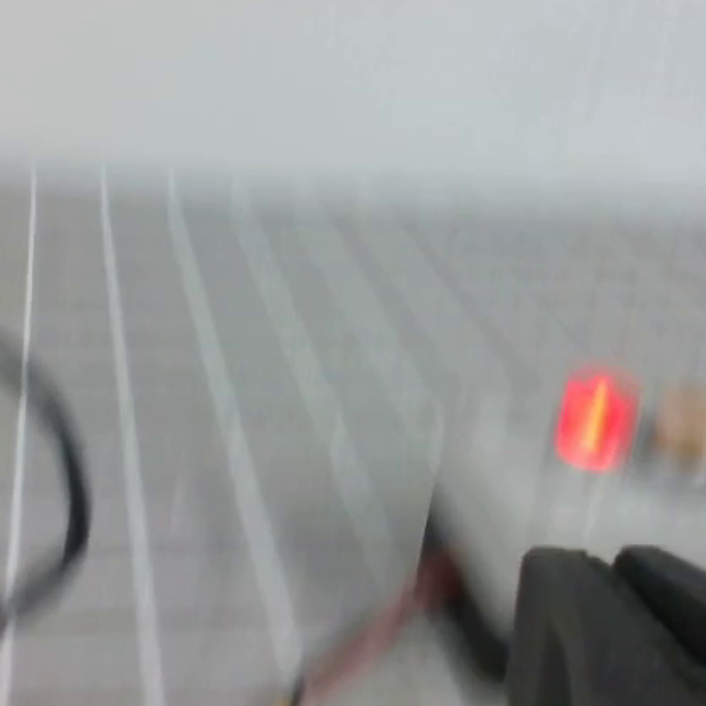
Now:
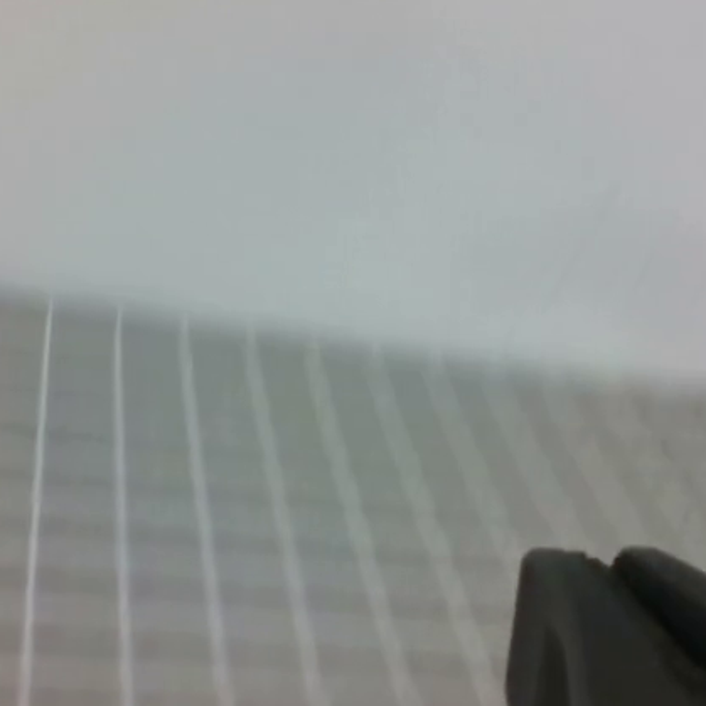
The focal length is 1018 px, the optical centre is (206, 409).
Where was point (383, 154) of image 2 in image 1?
[388, 35]
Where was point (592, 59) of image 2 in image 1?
out of view
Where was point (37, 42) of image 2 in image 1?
out of view
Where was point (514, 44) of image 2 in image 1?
out of view
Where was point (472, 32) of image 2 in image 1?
out of view
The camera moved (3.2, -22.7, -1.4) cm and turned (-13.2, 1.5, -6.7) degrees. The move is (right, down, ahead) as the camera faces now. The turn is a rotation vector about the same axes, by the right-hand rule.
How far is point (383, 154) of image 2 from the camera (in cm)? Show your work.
Match in image 1: (388, 35)
Lens distortion: small
Corrected for the turn = (388, 35) rotated by (13.2, -1.5, 6.7) degrees = (443, -231)
Disparity in y = -231 - 154 = -385 px
Pixels from centre = -231 - 409 = -640 px
Depth = (focal length * move down - pixels from centre * move ahead) / disparity = (1018 * (-22.7) - (-640) * (-1.4)) / (-385) = (-23108.6 - 896) / (-385) = -24004.6 / (-385) = 62.3 cm
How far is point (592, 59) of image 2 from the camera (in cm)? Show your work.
Match in image 1: out of view, so can't triangulate
Estimated depth: about 59.2 cm
